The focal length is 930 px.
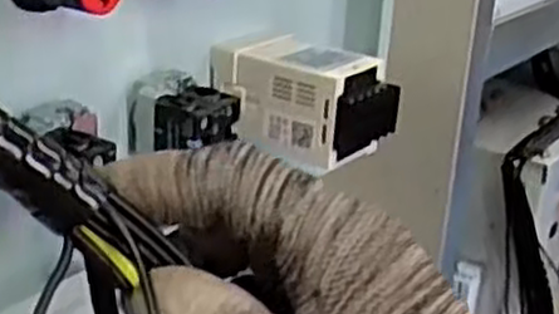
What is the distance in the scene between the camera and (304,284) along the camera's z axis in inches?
9.25

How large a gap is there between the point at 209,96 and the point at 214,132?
20 millimetres

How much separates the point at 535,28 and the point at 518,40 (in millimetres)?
32

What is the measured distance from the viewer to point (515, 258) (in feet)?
3.222

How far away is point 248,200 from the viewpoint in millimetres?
239

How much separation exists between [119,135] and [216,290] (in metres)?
0.192

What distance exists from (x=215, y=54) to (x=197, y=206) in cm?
22.6

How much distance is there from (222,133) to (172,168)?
163 millimetres

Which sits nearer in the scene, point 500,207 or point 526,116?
point 500,207

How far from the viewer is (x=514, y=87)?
1155 mm

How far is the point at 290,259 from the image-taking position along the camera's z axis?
237 mm

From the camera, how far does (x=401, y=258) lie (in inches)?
9.04

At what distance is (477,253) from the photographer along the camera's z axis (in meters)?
1.011

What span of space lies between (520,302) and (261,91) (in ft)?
2.107

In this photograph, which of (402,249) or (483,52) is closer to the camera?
(402,249)

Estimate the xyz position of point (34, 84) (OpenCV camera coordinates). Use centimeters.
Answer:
(-9.8, -2.9, 37.3)

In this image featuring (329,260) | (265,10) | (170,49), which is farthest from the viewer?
(265,10)

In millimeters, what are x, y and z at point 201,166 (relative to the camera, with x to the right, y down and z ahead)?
(-20, 2, 242)

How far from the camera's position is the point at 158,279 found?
9.52 inches

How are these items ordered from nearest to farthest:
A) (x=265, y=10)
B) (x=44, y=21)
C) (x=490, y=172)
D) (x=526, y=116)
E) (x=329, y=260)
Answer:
1. (x=329, y=260)
2. (x=44, y=21)
3. (x=265, y=10)
4. (x=490, y=172)
5. (x=526, y=116)

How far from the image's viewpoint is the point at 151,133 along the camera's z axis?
41.3 cm

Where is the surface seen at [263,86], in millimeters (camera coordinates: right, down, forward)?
(-8, -34, 451)

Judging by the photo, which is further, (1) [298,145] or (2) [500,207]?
(2) [500,207]
